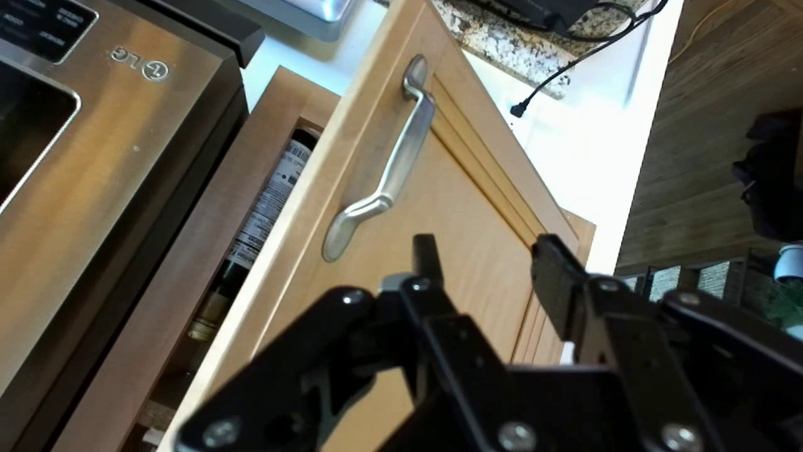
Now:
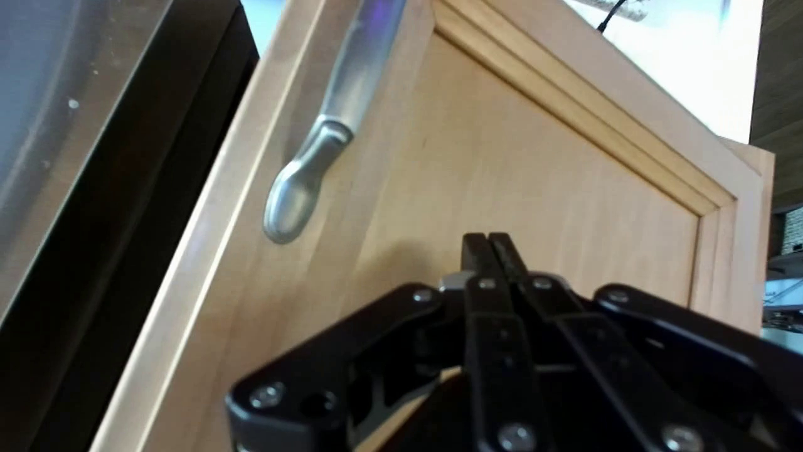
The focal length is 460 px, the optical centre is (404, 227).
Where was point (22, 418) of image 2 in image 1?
[75, 333]
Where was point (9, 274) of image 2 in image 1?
[90, 245]
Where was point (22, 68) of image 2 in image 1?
[108, 123]
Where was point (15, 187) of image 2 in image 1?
[98, 194]
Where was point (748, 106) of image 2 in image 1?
[633, 178]
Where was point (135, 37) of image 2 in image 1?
[178, 111]
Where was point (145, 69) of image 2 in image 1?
[182, 130]
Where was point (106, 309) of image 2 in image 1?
[129, 273]
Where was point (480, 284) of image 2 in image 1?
on the gripper
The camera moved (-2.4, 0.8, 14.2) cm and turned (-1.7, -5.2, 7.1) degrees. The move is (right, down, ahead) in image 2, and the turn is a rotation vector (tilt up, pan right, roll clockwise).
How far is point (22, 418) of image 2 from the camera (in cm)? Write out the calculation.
In image 1: (75, 333)
Lens distortion: small
With the camera's turn undone = (75, 333) rotated by (1.7, 5.2, -7.1) degrees = (150, 348)
Disparity in x = 150 − 22 = 128 px
Pixels from centre = 150 − 404 = -254 px
Depth = (focal length × move right − pixels from centre × move ahead) ÷ disparity = (460 × (-2.4) − (-254) × 14.2) ÷ 128 = (-1104 − (-3606.8)) ÷ 128 = 2502.8 ÷ 128 = 19.6 cm
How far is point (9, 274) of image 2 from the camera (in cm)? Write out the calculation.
In image 1: (90, 245)
Lens distortion: small
With the camera's turn undone = (90, 245) rotated by (1.7, 5.2, -7.1) degrees = (152, 265)
Disparity in x = 152 − 9 = 143 px
Pixels from centre = 152 − 404 = -252 px
Depth = (focal length × move right − pixels from centre × move ahead) ÷ disparity = (460 × (-2.4) − (-252) × 14.2) ÷ 143 = (-1104 − (-3578.4)) ÷ 143 = 2474.4 ÷ 143 = 17.3 cm
